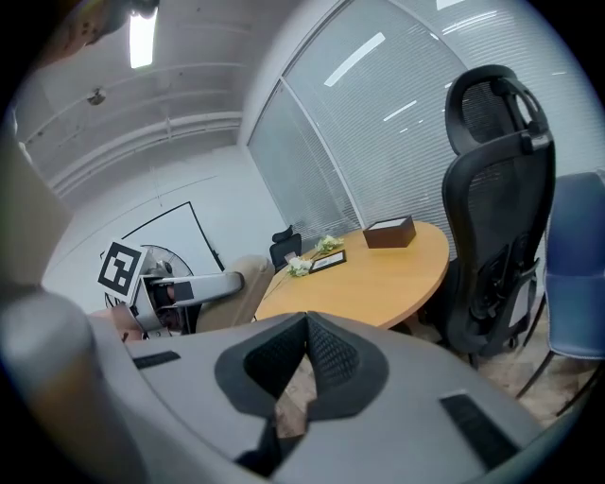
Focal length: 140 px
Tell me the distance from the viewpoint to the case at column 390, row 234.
0.54 m
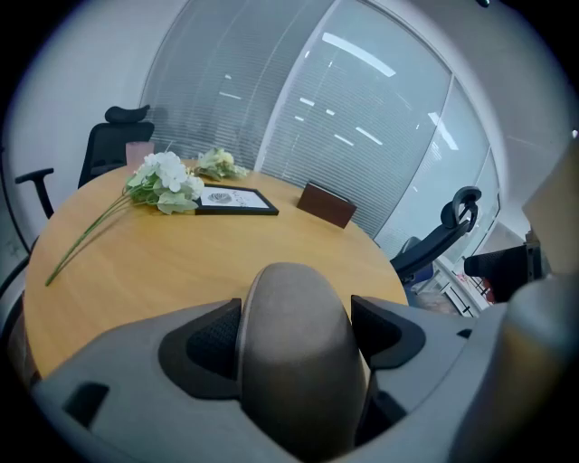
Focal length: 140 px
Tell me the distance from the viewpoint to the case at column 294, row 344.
0.06 m
